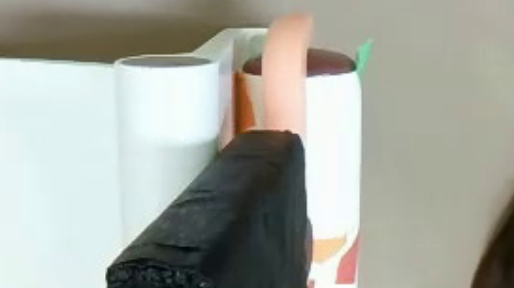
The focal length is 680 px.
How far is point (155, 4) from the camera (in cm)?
24.2
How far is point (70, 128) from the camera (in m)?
0.186
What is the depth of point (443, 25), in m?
0.309
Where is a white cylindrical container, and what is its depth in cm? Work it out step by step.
Position in the image: (170, 93)
Endpoints: (120, 149), (218, 145)
Span in pixels = √((218 − 120)² + (149 − 145)²) = 98 px
True span ≈ 2.4 cm
Depth = focal length × true span / span in pixels = 680 × 2.4 / 98 = 16.7 cm
